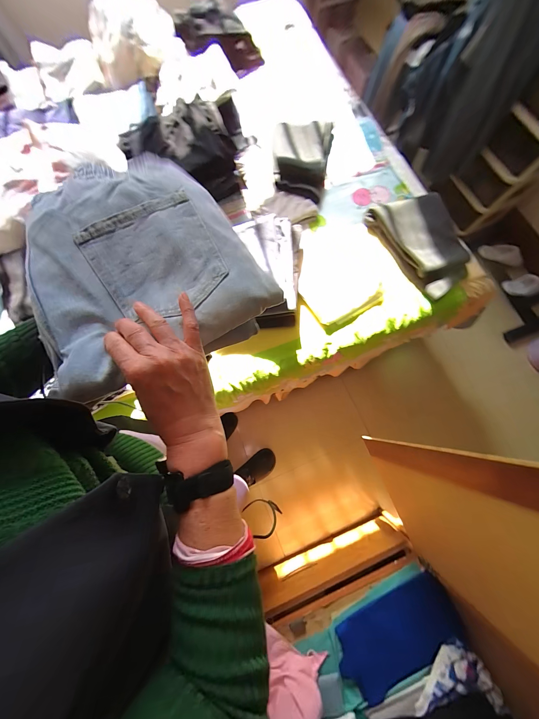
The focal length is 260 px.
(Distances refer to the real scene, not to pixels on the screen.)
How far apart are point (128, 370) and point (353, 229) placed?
101.2cm

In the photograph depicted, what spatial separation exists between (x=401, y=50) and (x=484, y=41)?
0.358 m

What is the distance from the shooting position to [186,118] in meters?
0.870

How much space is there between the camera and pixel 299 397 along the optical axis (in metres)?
1.949

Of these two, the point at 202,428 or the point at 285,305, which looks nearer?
the point at 202,428

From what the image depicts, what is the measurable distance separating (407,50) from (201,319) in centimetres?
170.4

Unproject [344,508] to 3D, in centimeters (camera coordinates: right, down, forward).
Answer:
(41.2, 81.6, 141.2)

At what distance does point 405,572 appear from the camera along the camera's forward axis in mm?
847

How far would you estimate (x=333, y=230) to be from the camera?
98.3cm

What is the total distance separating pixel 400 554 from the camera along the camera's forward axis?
2.884ft

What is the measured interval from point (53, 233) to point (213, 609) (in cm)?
42.8

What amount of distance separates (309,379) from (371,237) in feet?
1.961

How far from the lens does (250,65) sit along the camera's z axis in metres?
1.131

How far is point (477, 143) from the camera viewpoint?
1.192 meters

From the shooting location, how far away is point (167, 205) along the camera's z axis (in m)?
0.327

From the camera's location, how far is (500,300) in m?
1.456

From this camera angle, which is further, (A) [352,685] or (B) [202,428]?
(A) [352,685]

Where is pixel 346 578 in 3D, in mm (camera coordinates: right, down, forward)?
(261, 742, 872)

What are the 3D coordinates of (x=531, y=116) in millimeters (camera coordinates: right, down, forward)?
(1070, -990, 1048)

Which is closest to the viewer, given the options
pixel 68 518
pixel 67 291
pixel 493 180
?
pixel 68 518

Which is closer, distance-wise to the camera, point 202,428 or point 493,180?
point 202,428

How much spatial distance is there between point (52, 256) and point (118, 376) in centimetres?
17.4

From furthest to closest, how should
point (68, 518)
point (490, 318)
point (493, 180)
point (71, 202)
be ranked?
point (490, 318) > point (493, 180) > point (71, 202) > point (68, 518)
